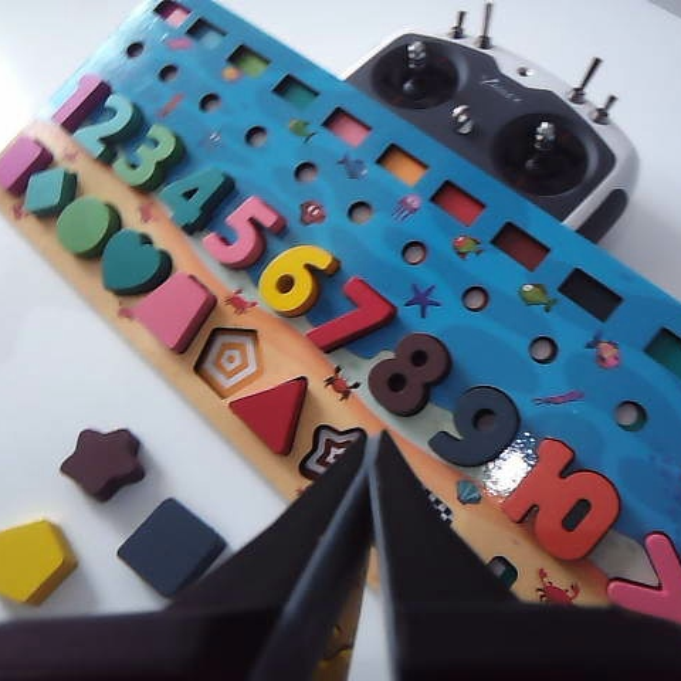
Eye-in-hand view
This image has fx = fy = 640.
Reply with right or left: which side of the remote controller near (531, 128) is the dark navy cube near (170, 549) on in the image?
Left.
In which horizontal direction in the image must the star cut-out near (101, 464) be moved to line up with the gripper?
Right.
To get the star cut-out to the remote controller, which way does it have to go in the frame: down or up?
Up.
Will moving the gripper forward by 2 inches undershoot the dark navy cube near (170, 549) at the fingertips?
Yes.
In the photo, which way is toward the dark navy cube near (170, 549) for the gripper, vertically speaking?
Down.
